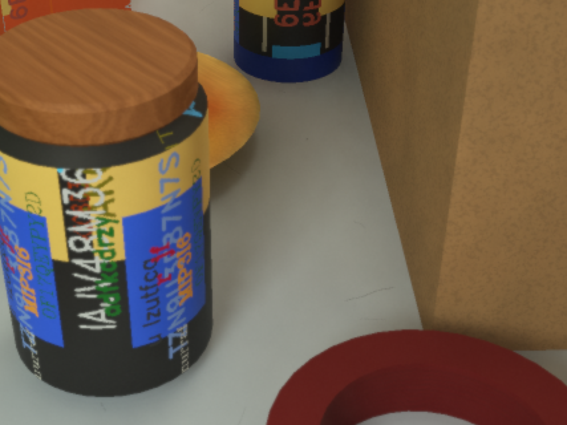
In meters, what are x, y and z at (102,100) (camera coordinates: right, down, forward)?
(-0.054, -0.034, 0.306)

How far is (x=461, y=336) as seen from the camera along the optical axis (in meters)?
0.38

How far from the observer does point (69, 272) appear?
336 mm

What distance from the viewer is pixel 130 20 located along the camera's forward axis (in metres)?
0.35

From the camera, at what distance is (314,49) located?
56.4 centimetres

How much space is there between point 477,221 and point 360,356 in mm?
63

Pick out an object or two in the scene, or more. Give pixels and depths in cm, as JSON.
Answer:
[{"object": "jar", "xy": [100, 197], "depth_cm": 31.9}]

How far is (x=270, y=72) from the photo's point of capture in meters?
0.57

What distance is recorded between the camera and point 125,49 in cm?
33.3

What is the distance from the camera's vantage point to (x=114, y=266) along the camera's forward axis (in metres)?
0.34

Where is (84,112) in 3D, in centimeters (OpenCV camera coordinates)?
(-5.9, -3.0, 30.4)

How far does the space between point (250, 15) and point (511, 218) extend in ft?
0.79

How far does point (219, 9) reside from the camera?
0.65m
